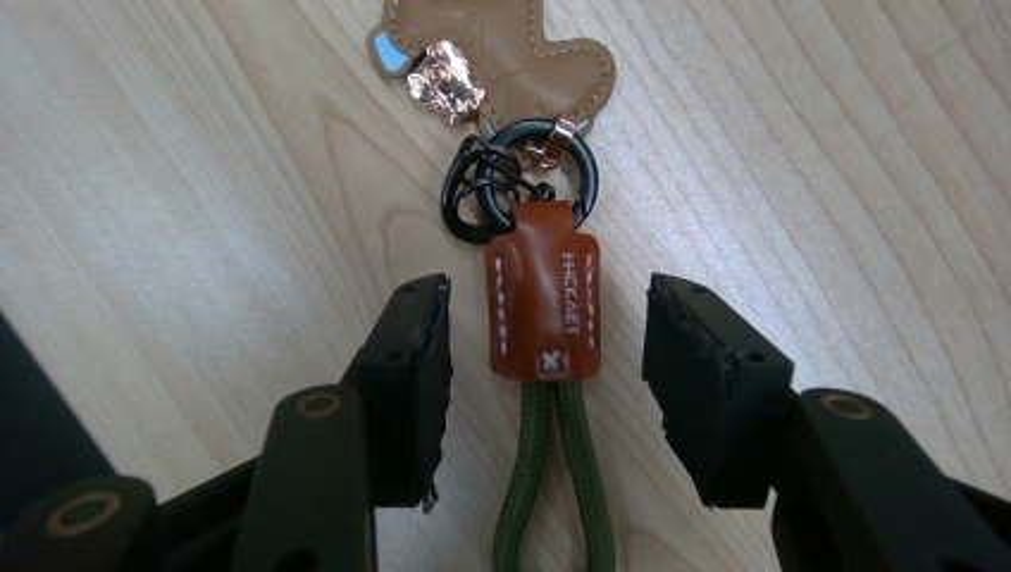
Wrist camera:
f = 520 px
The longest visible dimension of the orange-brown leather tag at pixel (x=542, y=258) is four centimetres.
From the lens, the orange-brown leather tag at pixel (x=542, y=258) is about eleven centimetres away.
